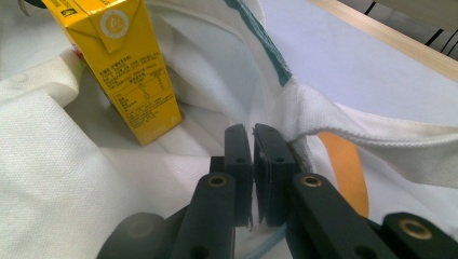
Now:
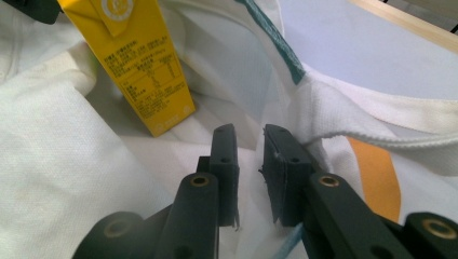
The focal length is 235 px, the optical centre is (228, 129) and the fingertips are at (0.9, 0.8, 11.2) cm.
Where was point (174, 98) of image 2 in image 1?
[162, 109]
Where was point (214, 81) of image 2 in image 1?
[200, 89]
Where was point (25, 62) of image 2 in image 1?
[7, 68]
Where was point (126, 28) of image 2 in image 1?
[122, 44]
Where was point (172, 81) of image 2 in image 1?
[161, 93]
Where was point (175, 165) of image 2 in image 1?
[160, 175]
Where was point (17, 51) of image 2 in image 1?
[1, 56]
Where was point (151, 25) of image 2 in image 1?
[144, 42]
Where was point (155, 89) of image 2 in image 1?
[145, 100]
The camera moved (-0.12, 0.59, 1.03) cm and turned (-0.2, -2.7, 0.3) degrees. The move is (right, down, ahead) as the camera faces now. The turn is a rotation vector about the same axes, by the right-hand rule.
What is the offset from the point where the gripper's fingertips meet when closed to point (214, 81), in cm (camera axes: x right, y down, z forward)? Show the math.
Match in image 1: (200, 89)
Lens distortion: small
Without the rotation = (200, 89) rotated by (0.2, 2.7, -0.3) degrees = (211, 88)
Shift in y = 88 - 81 = 7 px, too small to triangulate
Depth ~ 17.8 cm
Right of the camera = (x - centre x) * depth / focal length = (214 - 228) * 17.8 / 235 = -1.1 cm
Down from the camera = (y - centre y) * depth / focal length = (81 - 129) * 17.8 / 235 = -3.6 cm
Offset = (right, down, depth) - fingertips = (-1.1, -3.6, 17.8) - (0.9, 0.8, 11.2) = (-2.0, -4.4, 6.6) cm
Between the fingers? no
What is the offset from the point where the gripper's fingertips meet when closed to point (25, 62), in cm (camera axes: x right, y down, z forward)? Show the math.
Match in image 1: (7, 68)
Lens distortion: small
Without the rotation = (7, 68) rotated by (0.2, 2.7, -0.3) degrees = (27, 71)
Shift in y = 71 - 62 = 9 px, too small to triangulate
Depth ~ 18.9 cm
Right of the camera ~ -16.5 cm
Down from the camera ~ -5.5 cm
Offset = (right, down, depth) - fingertips = (-16.5, -5.5, 18.9) - (0.9, 0.8, 11.2) = (-17.4, -6.3, 7.7) cm
Between the fingers? no
